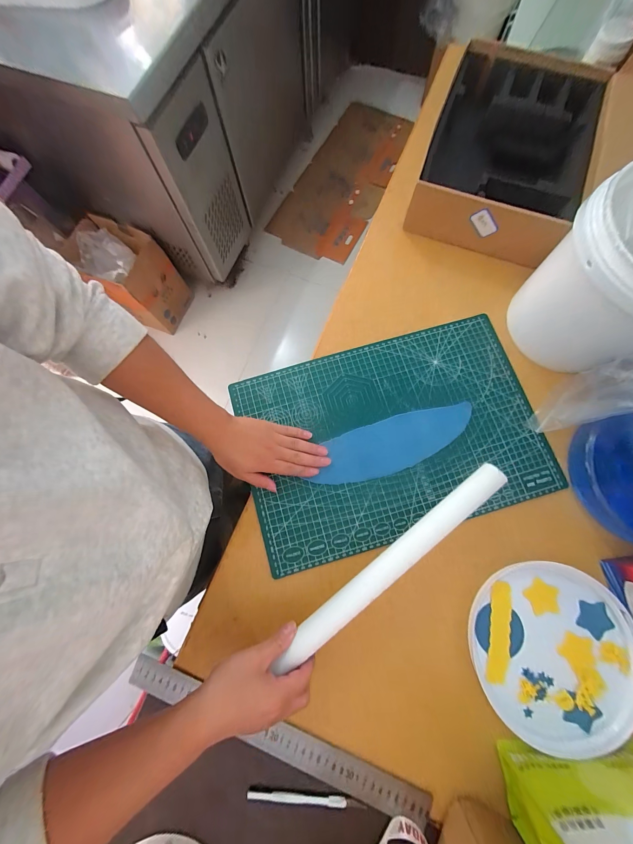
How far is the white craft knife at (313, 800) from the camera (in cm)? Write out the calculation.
Opposite edges: (246, 795), (365, 805)
Actual span across the line of sight ≈ 14.5 cm
Span in the image = sqrt((365 - 246)^2 + (805 - 795)^2) = 119 px
Focal length ≈ 290 px
Depth = focal length * actual span / span in the image = 290 * 14.5 / 119 = 35.3 cm
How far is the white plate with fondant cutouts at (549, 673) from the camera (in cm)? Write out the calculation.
Opposite edges: (554, 562), (556, 758)
Actual span across the line of sight ≈ 25.2 cm
Span in the image = sqrt((556 - 554)^2 + (758 - 562)^2) = 196 px
Depth = focal length * actual span / span in the image = 290 * 25.2 / 196 = 37.3 cm
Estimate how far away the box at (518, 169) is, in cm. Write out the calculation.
Opposite edges: (550, 56), (485, 255)
Actual span across the line of sight ≈ 37.5 cm
Span in the image = sqrt((550 - 485)^2 + (255 - 56)^2) = 209 px
Depth = focal length * actual span / span in the image = 290 * 37.5 / 209 = 52.0 cm
